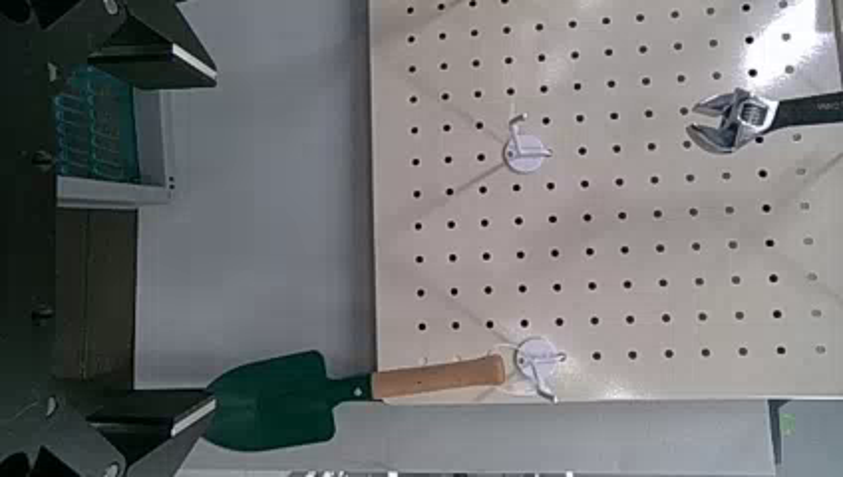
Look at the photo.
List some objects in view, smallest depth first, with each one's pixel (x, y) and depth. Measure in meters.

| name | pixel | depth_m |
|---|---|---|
| white hook | [537, 358] | 0.357 |
| beige pegboard | [537, 171] | 0.371 |
| white hook | [521, 152] | 0.372 |

